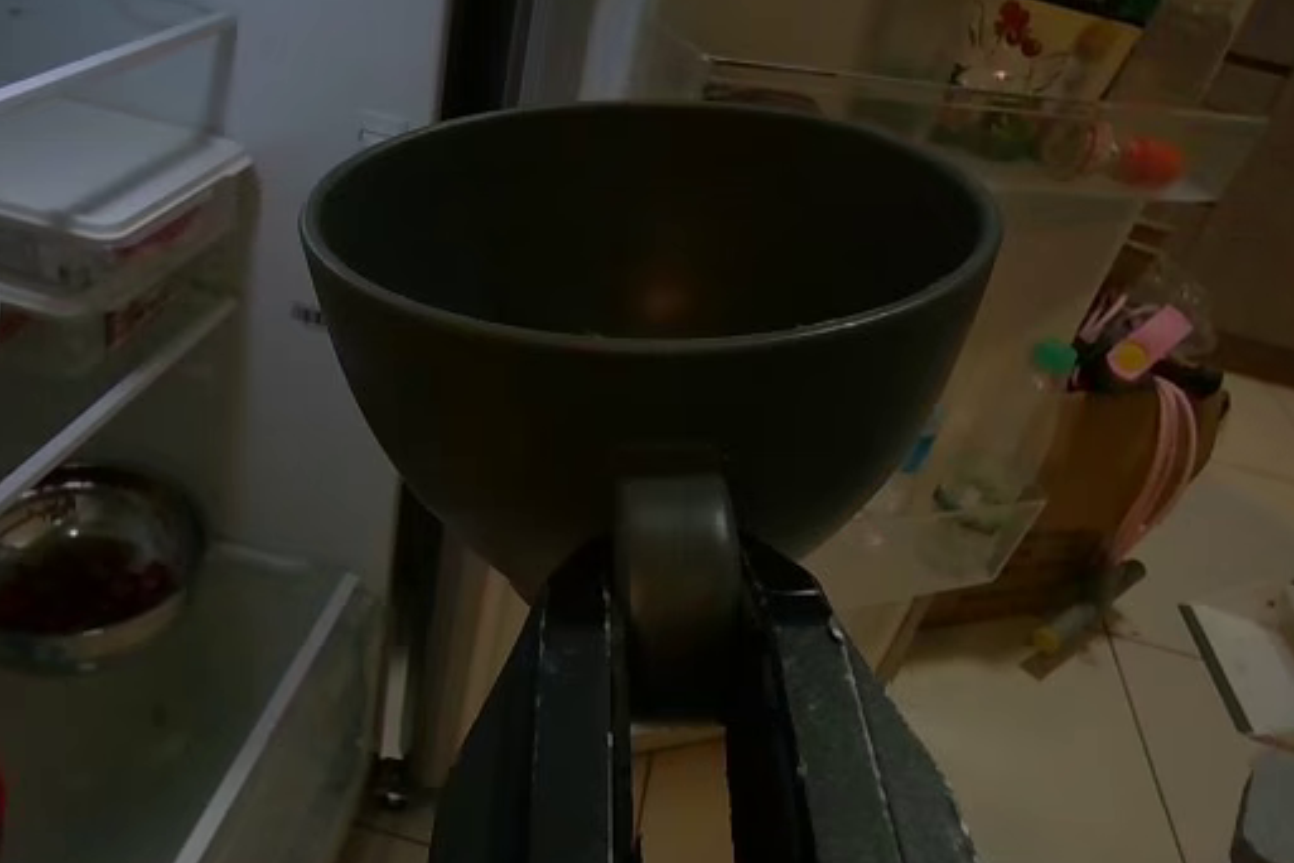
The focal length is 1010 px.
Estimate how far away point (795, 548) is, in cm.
12.6
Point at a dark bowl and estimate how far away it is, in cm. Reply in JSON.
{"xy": [586, 293], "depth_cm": 17.6}
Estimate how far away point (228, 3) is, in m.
0.547
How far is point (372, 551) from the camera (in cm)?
73.5
